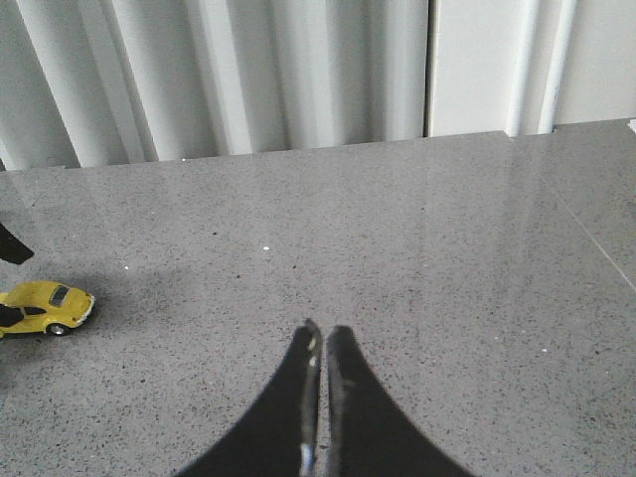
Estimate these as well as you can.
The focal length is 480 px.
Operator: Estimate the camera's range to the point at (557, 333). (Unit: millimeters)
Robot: 419 millimeters, roughly.
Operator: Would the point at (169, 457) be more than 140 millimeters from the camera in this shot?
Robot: yes
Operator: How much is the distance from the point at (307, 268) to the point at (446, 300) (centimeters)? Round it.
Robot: Roughly 15 centimeters in a straight line.
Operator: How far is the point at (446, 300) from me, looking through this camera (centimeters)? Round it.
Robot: I'd say 46 centimeters.
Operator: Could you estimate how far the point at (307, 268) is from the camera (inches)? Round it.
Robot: The point at (307, 268) sits about 20 inches away.
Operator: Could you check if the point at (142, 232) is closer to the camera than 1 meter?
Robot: yes
